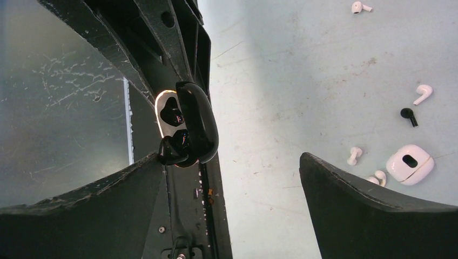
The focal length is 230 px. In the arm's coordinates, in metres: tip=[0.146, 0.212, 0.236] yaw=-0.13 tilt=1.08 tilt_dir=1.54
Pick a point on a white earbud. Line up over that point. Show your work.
White earbud: at (423, 89)
Spot straight below the gripper: (258, 167)
Offset right in the picture ≈ 0.242 m
Offset up in the picture ≈ 0.106 m
Picture right, in the arm's axes = (cos(yaw), sin(yaw)) = (cos(-0.13), sin(-0.13)) = (0.992, -0.130)
Picture up, in the arm's axes = (-sin(yaw), cos(yaw)) = (0.130, 0.992)
Move = offset right · picture right + offset up · picture up = 0.242 · (0.992, -0.130) + 0.106 · (0.130, 0.992) = (0.254, 0.074) m
New position = tip + move = (0.146, 0.212) + (0.254, 0.074) = (0.400, 0.286) m
Distance to move = √(0.254² + 0.074²) = 0.265 m
Already lined up (within 0.02 m)? 0.265 ≥ 0.02, so no
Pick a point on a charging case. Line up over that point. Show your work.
Charging case: at (411, 163)
Spot straight below the gripper: (258, 167)
Offset right in the picture ≈ 0.208 m
Offset up in the picture ≈ 0.001 m
Picture right, in the arm's axes = (cos(yaw), sin(yaw)) = (cos(-0.13), sin(-0.13)) = (0.992, -0.130)
Picture up, in the arm's axes = (-sin(yaw), cos(yaw)) = (0.130, 0.992)
Move = offset right · picture right + offset up · picture up = 0.208 · (0.992, -0.130) + 0.001 · (0.130, 0.992) = (0.206, -0.026) m
New position = tip + move = (0.146, 0.212) + (0.206, -0.026) = (0.352, 0.186) m
Distance to move = √(0.206² + (-0.026)²) = 0.208 m
Already lined up (within 0.02 m)? 0.208 ≥ 0.02, so no
